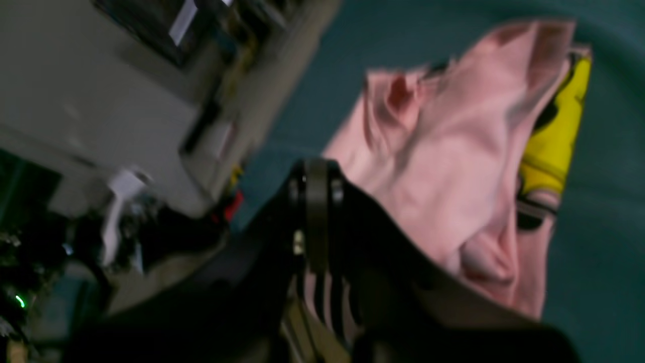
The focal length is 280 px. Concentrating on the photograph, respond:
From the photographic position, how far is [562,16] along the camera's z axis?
209 millimetres

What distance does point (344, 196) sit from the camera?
3.53 inches

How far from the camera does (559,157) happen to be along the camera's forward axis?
167 millimetres

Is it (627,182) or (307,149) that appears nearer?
(627,182)

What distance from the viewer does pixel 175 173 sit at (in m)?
1.316

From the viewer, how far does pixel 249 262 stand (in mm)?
63

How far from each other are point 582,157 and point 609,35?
0.088 metres

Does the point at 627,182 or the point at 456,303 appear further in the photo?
the point at 627,182

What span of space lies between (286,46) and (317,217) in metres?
0.743

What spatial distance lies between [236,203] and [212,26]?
2.099 ft

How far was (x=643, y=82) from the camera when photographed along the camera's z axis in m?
0.163

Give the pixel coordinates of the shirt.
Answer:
(453,167)

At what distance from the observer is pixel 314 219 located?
3.49 inches

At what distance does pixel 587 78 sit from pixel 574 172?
0.066m

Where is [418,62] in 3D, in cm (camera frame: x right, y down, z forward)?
(11.0, -13.8, 31.7)

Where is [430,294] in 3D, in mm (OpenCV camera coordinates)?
(21, 22, 54)

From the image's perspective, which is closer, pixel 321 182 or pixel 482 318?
pixel 482 318

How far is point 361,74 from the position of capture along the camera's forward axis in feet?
1.315
